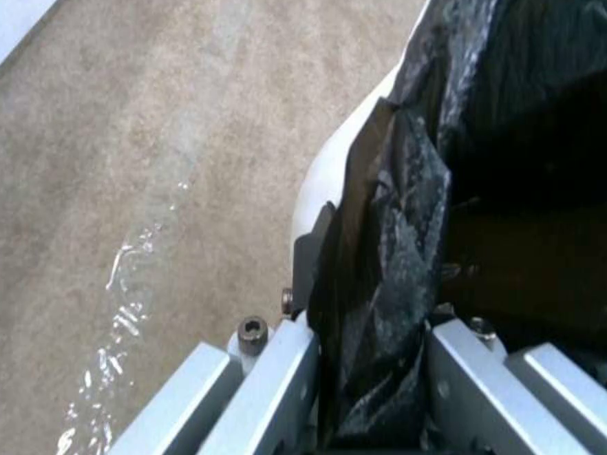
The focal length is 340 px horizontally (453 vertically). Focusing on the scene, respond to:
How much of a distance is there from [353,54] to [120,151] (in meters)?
0.50

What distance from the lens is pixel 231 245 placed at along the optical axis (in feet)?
1.47

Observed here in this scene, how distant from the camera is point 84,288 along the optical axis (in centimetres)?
36.4

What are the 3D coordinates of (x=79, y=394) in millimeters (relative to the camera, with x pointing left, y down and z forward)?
(214, 120, 326)

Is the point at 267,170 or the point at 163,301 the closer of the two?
the point at 163,301

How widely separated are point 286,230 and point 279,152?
110 mm

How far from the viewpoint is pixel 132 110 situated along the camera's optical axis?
47.7 centimetres

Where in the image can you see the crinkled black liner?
[386,257]

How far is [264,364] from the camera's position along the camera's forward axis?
0.09 meters

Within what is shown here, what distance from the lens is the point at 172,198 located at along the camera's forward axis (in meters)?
0.44

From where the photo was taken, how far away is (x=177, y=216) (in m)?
0.44

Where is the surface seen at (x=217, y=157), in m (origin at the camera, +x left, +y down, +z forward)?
(0.124, -0.077, 0.497)

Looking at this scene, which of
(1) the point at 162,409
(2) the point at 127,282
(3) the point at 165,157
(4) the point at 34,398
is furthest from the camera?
(3) the point at 165,157

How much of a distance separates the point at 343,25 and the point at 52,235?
642 millimetres

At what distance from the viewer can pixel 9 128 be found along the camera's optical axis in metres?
0.40

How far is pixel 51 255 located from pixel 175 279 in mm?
127

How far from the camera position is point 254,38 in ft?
2.08

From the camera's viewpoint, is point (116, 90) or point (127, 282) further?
point (116, 90)
